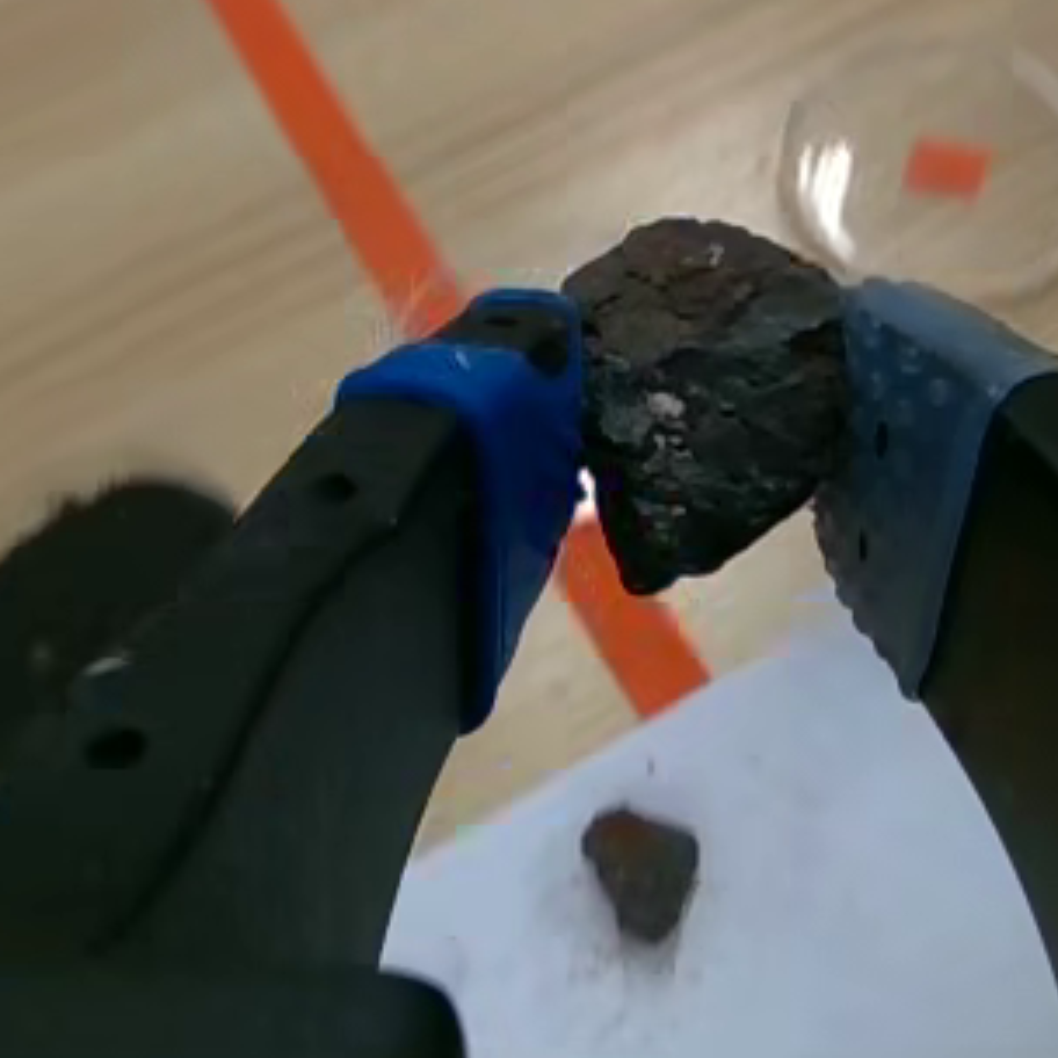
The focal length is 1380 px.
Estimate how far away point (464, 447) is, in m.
0.116
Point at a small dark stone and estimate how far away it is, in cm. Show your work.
Pixel: (642, 861)
Opposite edges: (586, 858), (691, 895)
Apparent span = sqrt((691 - 586)^2 + (895 - 858)^2) = 111 px
Actual span ≈ 2.4 cm
Distance = focal length * actual span / apparent span = 1380 * 2.4 / 111 = 29.8 cm
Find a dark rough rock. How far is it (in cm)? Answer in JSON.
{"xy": [711, 325], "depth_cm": 14.6}
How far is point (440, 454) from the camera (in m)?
0.111
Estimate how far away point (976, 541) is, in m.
0.120
